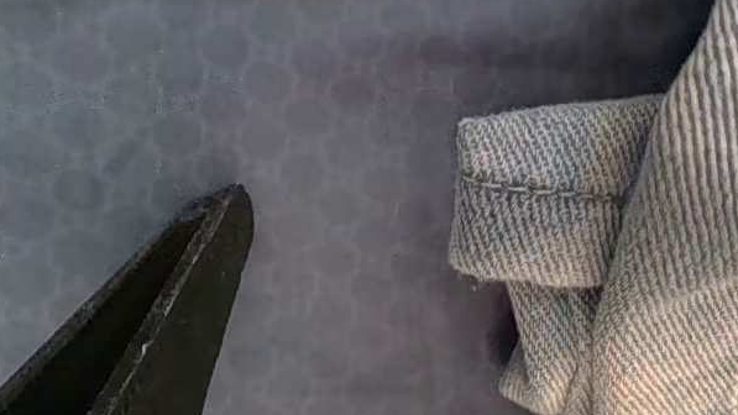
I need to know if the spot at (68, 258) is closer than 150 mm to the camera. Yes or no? yes
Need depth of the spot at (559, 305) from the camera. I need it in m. I'd say 0.123 m.
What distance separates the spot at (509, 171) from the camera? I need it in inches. It's 4.5 in away.
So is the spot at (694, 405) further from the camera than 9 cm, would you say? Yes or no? yes
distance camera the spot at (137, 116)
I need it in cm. I'd say 11.9 cm.
